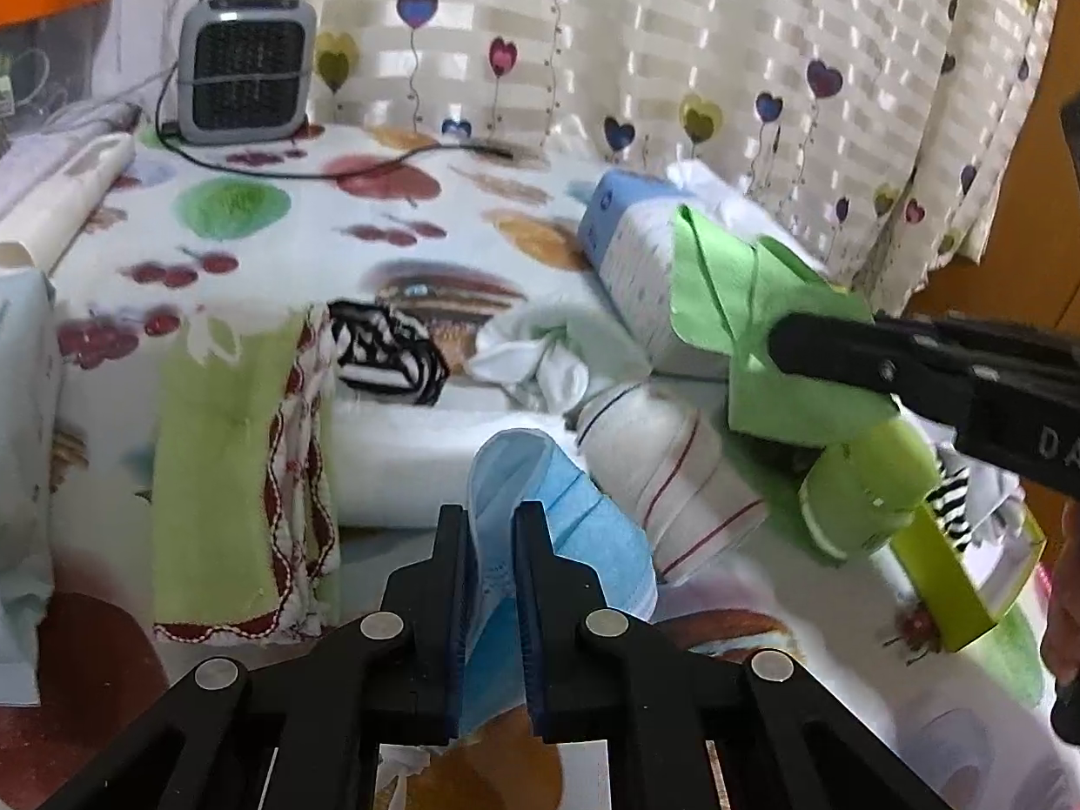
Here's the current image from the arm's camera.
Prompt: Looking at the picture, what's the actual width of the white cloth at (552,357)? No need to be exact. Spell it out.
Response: sixty millimetres

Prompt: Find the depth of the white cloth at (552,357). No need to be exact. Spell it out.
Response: two hundred sixteen millimetres

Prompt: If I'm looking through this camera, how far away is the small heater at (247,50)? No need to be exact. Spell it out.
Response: three hundred forty-nine millimetres

